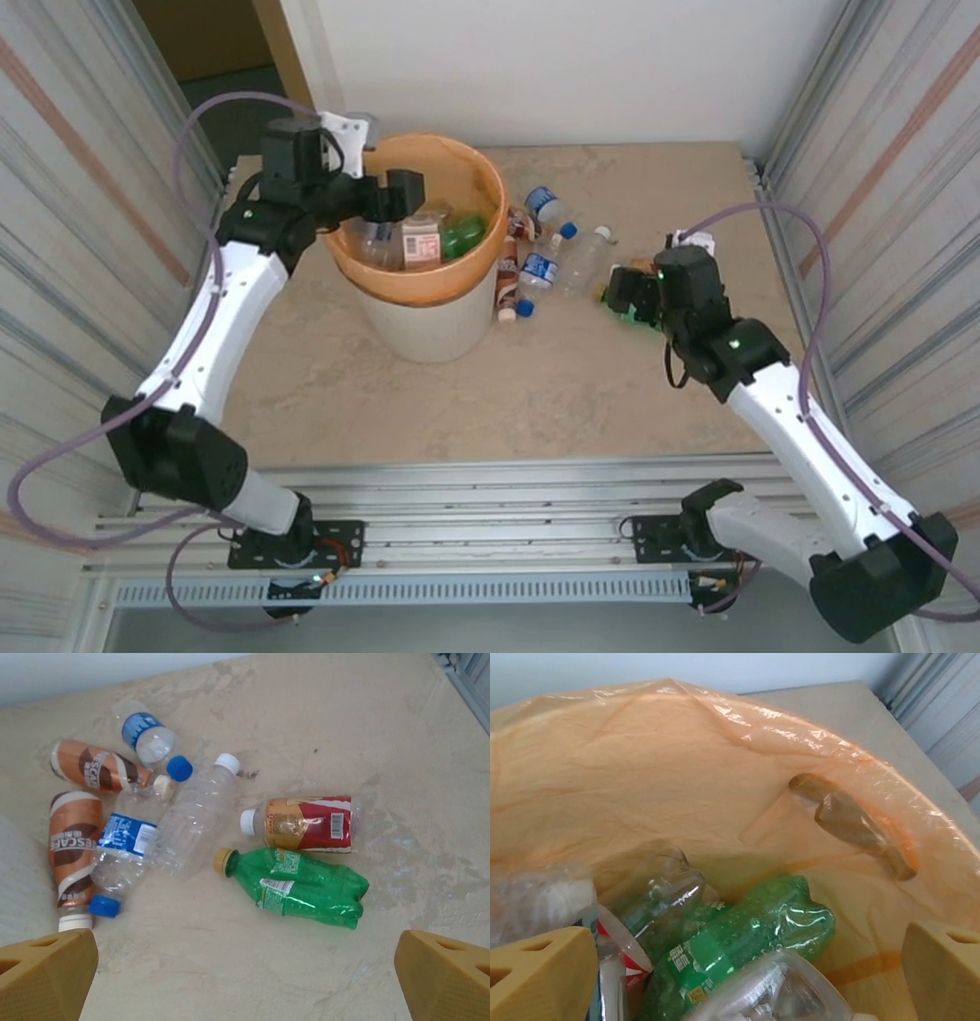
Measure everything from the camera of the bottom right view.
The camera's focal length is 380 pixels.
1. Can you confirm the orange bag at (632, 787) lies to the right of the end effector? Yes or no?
No.
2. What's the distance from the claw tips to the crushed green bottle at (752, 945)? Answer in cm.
14.0 centimetres.
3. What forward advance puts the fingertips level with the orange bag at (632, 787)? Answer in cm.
12.3 centimetres.
